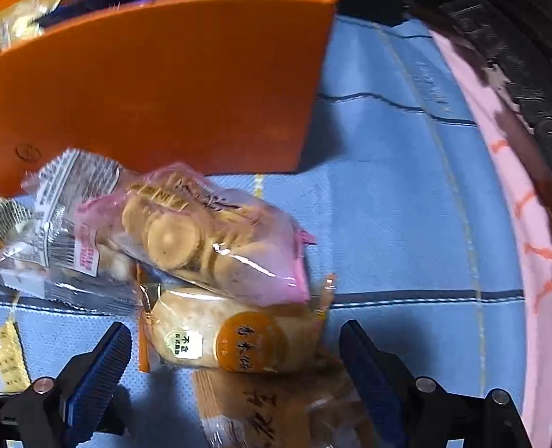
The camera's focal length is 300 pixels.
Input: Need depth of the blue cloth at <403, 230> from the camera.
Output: About 0.180 m
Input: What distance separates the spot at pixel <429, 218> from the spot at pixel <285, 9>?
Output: About 0.159 m
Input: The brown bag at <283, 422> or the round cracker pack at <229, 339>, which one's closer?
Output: The brown bag
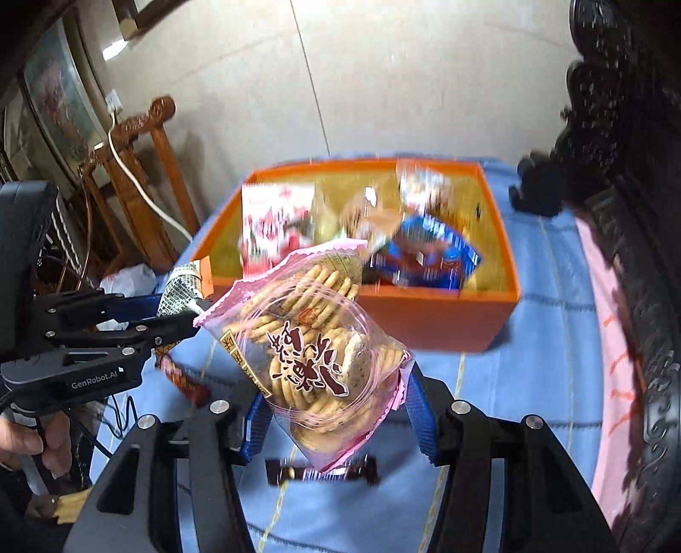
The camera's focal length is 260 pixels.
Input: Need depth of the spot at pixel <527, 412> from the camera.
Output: About 0.208 m
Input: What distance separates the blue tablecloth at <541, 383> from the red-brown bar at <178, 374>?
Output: About 0.456 m
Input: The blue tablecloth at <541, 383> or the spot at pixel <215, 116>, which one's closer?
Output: The blue tablecloth at <541, 383>
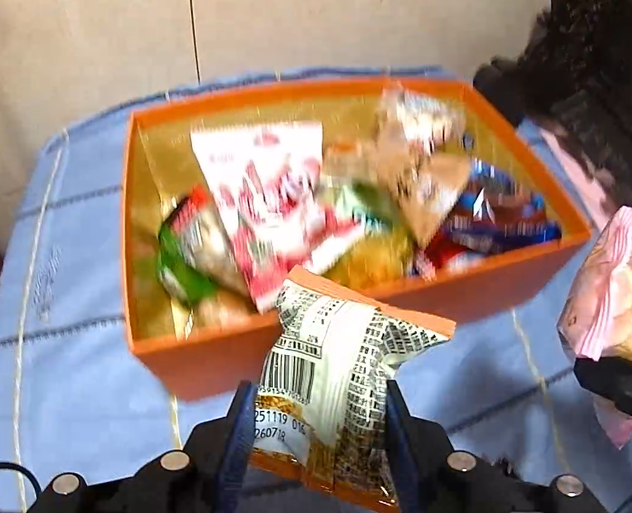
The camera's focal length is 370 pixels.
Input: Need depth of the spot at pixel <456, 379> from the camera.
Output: About 0.283 m
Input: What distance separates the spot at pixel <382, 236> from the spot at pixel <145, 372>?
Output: About 0.209 m
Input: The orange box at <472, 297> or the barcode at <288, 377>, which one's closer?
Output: The barcode
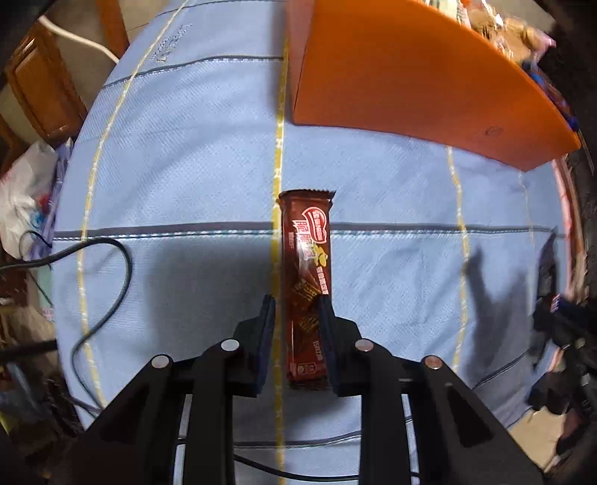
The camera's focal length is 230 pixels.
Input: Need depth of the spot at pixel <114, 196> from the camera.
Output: About 0.128 m
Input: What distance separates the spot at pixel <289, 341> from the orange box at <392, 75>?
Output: About 0.165 m
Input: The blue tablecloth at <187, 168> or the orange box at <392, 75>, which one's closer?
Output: The orange box
